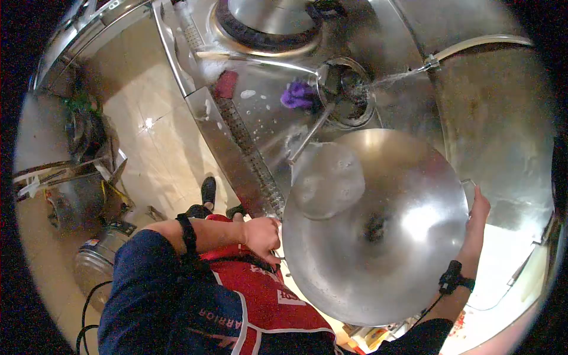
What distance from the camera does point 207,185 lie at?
1188 mm

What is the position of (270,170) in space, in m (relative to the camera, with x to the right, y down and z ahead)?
(-0.070, -0.024, 0.624)

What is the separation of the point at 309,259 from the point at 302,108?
0.50 metres

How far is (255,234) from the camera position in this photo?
15.78 inches

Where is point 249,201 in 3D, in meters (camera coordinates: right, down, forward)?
(-0.134, 0.079, 0.586)

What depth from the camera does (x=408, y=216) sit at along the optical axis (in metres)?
0.51

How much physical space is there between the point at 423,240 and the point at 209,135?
0.75m

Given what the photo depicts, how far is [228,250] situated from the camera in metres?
0.35

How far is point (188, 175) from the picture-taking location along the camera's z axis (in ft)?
3.72

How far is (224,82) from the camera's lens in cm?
50.7

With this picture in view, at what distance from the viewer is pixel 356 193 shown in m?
0.60

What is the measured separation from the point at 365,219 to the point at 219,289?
50.3 centimetres

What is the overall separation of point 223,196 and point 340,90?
3.393 ft

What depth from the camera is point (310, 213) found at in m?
0.56

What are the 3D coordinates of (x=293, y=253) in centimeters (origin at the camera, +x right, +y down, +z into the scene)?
(0.8, 22.7, 50.9)

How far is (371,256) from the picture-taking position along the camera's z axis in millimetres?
517
